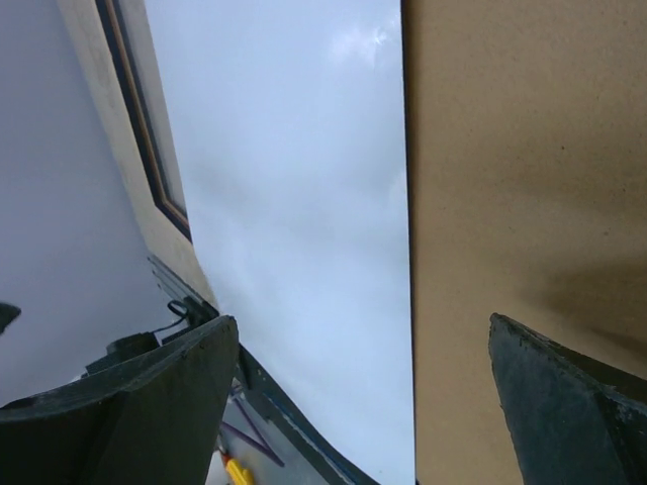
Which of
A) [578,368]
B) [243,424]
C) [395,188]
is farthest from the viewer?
[243,424]

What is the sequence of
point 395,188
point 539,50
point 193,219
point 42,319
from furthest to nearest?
1. point 42,319
2. point 193,219
3. point 395,188
4. point 539,50

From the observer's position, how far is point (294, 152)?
0.257m

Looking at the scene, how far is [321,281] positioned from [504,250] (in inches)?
5.87

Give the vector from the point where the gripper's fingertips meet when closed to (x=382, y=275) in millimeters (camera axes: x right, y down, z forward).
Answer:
(18, -11, 82)

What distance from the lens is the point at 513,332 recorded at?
0.117 m

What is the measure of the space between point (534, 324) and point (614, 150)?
0.236 ft

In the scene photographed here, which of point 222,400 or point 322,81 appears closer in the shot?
point 222,400

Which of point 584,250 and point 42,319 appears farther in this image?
point 42,319

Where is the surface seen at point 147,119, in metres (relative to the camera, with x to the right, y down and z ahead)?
(-0.191, -0.134, 0.501)

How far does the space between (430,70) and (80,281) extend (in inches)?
31.09

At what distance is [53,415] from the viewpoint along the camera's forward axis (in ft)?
0.215

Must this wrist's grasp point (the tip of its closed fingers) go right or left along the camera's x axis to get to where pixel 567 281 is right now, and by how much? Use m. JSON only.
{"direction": "right", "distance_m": 0.069}

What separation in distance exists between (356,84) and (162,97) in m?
0.297

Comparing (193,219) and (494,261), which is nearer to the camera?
(494,261)

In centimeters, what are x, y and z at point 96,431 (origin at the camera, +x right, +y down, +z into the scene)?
(-3.6, 3.1, 7.4)

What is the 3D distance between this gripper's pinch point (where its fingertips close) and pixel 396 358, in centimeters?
11.2

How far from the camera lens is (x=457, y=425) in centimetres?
22.2

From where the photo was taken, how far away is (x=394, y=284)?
0.733ft

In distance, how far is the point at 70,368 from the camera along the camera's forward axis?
813 mm

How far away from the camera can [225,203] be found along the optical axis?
1.253ft

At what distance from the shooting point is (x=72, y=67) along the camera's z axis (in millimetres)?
717

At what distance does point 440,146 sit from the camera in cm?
16.7

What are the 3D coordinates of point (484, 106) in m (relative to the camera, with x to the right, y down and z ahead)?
(0.055, -0.046, 0.144)

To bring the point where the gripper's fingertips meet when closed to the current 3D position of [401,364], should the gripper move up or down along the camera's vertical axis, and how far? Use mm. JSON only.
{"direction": "down", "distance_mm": 41}

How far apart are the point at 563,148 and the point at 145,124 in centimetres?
47.6

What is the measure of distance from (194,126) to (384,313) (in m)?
0.238
